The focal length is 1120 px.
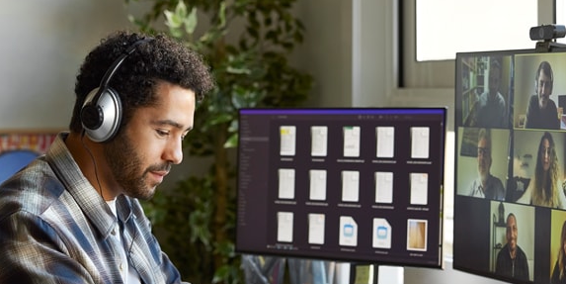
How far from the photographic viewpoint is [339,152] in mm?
2578

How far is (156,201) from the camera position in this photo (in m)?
3.71

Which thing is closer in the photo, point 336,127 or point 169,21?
point 336,127

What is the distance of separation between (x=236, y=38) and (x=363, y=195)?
165 centimetres

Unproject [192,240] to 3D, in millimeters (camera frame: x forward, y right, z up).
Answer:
(3602, -292, -319)

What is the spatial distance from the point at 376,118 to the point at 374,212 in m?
0.21

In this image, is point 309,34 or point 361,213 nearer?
point 361,213

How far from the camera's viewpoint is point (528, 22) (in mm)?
2912

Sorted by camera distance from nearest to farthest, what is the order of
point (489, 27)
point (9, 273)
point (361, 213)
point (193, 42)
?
point (9, 273), point (361, 213), point (489, 27), point (193, 42)

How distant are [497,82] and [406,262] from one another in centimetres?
46

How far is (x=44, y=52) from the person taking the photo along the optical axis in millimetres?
3878

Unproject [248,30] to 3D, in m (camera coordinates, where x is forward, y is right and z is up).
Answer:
(3.69, -0.11, 0.37)

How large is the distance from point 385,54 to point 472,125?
110 centimetres

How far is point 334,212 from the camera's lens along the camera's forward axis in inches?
101

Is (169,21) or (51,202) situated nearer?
(51,202)

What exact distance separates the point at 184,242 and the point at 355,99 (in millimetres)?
823

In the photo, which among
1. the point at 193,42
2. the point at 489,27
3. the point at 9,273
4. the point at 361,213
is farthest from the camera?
the point at 193,42

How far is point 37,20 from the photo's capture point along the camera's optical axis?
3869 mm

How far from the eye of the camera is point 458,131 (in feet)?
7.84

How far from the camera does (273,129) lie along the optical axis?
267 centimetres

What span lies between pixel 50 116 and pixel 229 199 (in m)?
0.71

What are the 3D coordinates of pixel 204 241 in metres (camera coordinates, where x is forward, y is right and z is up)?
(3.61, -0.25, -0.32)

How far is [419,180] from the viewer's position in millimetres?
2482
